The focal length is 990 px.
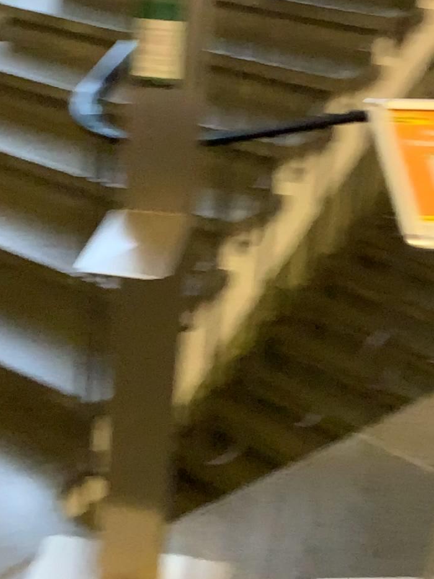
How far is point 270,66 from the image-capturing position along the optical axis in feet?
10.9

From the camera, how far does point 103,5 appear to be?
13.1 ft

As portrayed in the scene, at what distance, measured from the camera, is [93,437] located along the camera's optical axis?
213 centimetres

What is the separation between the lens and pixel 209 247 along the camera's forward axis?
2324mm

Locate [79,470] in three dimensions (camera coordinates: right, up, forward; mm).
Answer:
(-317, -417, 2288)

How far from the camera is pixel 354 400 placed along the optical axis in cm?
274

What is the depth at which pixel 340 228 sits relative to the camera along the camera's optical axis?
237 cm

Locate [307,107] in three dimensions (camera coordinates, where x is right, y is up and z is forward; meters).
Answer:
(0.30, 0.61, 3.26)

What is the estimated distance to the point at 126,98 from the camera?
65.6 inches

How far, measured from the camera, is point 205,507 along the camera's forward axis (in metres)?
2.36

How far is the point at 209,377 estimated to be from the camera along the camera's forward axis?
100 inches

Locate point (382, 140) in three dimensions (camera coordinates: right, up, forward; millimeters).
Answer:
(268, 243, 1599)
